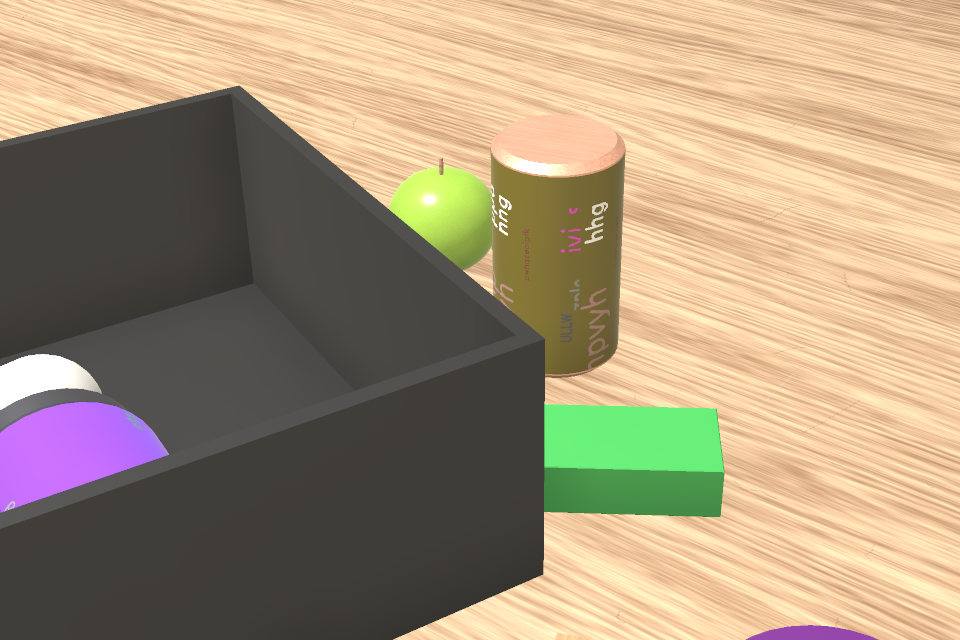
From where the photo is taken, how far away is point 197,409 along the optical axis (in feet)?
2.341

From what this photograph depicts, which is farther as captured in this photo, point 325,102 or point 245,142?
point 325,102

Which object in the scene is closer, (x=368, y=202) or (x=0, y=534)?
(x=0, y=534)

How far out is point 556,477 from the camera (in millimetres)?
634

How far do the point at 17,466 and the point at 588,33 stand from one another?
0.729 meters

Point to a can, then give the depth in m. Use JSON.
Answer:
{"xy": [560, 235], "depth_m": 0.688}

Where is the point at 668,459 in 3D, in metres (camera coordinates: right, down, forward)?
(0.084, 0.062, 0.634)

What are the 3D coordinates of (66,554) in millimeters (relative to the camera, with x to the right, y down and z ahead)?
(-138, 78, 475)

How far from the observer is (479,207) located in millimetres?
801

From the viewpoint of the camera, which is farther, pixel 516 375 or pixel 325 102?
pixel 325 102

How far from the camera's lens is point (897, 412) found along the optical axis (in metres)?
0.705

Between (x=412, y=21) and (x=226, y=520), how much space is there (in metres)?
0.755

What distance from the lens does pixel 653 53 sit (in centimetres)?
111.7

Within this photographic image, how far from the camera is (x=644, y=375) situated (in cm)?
73.7

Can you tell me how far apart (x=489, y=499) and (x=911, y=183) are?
470 mm

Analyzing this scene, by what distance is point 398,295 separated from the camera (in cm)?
63.9

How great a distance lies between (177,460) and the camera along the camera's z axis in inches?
19.14

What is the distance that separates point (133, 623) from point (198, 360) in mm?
263
